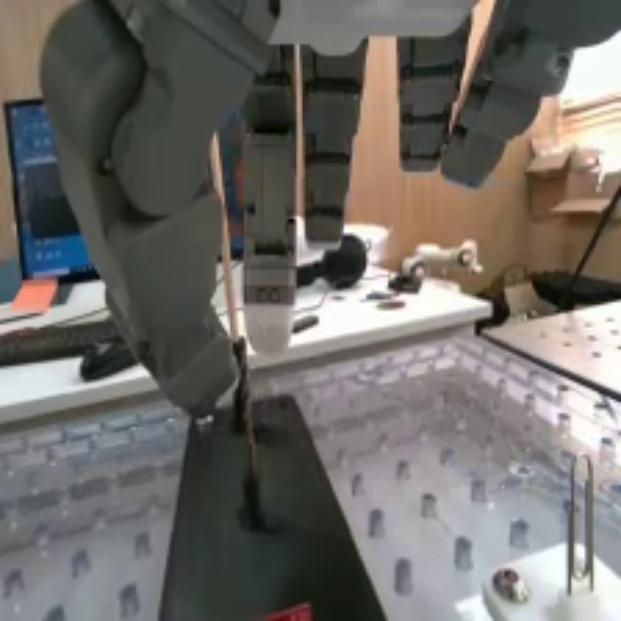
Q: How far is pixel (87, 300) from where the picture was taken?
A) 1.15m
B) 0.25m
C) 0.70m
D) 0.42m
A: A
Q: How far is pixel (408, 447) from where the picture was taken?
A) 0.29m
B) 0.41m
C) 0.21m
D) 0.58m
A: C
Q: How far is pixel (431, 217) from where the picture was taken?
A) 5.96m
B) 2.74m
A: B
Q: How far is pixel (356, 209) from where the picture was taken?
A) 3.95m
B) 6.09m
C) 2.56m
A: C
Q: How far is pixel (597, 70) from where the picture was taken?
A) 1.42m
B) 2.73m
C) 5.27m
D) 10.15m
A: B
